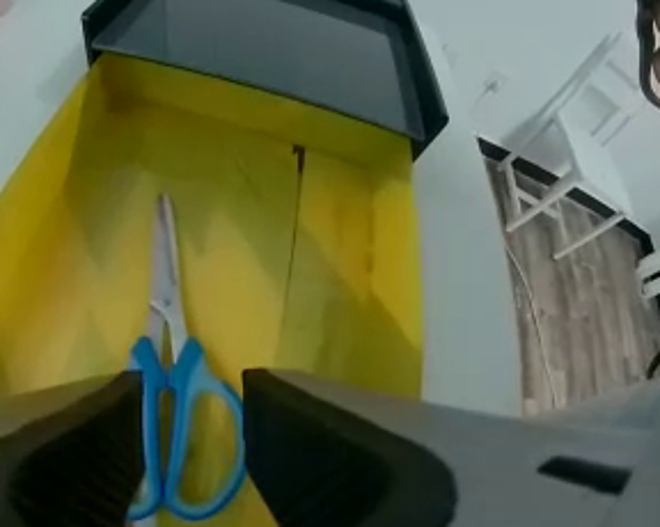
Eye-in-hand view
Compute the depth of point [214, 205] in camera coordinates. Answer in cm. 18.7 centimetres
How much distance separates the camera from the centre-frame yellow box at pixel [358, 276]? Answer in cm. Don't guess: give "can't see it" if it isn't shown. 21.0 centimetres
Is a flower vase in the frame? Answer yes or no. No
